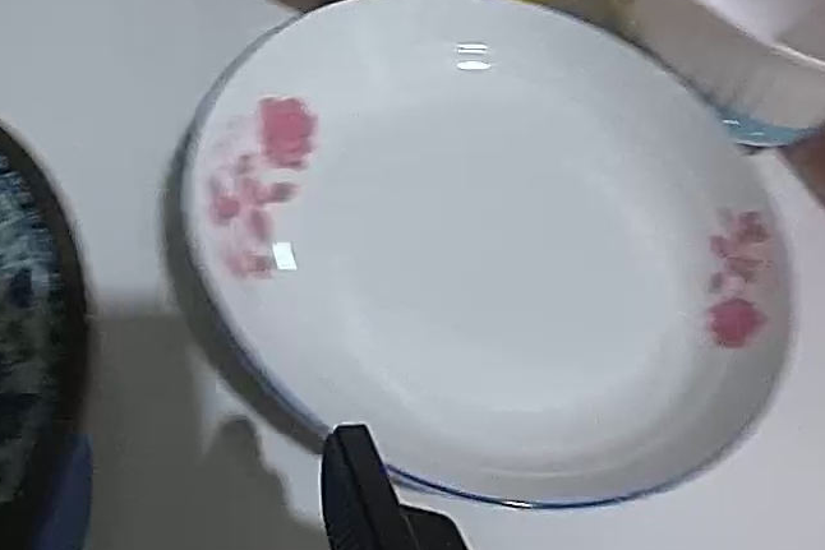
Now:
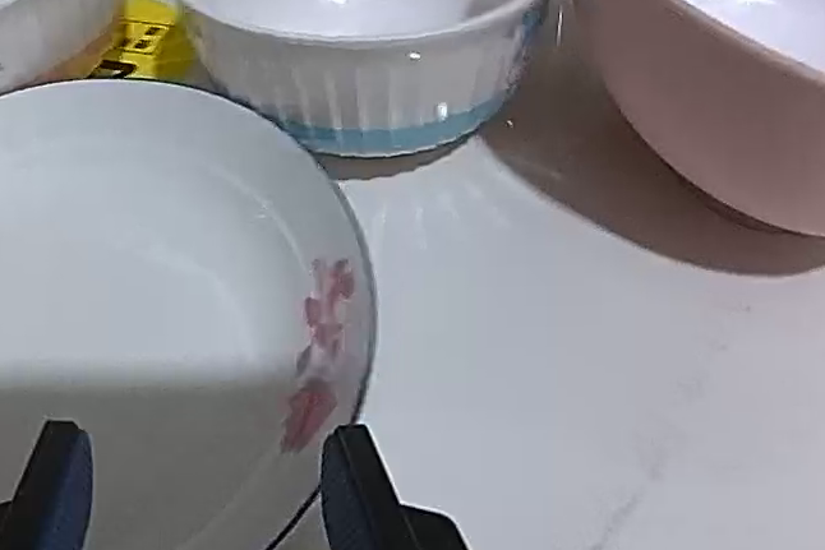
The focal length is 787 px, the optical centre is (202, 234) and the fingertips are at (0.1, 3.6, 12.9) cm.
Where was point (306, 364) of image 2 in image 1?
[722, 285]
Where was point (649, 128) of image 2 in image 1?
out of view
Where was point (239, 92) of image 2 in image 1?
[666, 56]
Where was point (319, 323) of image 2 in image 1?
[731, 256]
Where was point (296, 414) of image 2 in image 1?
[722, 321]
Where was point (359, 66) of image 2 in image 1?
[762, 69]
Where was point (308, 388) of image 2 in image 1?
[731, 304]
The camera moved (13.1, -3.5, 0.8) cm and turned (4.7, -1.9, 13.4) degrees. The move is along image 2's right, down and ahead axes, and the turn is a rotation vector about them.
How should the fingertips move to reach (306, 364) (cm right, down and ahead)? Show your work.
In image 1: (722, 285)
Lens distortion: too large to triangulate
Depth ≈ 17.5 cm
Right of the camera = (x − centre x) × depth / focal length = (306 − 202) × 17.5 / 787 = 2.3 cm
Down from the camera = (y − centre y) × depth / focal length = (364 − 234) × 17.5 / 787 = 2.9 cm
From the fingertips = (right, down, depth) − fingertips = (2.3, 2.9, 17.5) − (0.1, 3.6, 12.9) = (2.2, -0.7, 4.6) cm
Between the fingers? no
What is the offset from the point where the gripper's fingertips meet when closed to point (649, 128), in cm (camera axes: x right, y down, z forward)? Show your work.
In image 1: out of view, so can't triangulate
Depth ≈ 17.1 cm
Right of the camera ≈ 11.1 cm
Down from the camera ≈ -2.6 cm
From the fingertips = (right, down, depth) − fingertips = (11.1, -2.6, 17.1) − (0.1, 3.6, 12.9) = (11.0, -6.2, 4.2) cm
Between the fingers? no
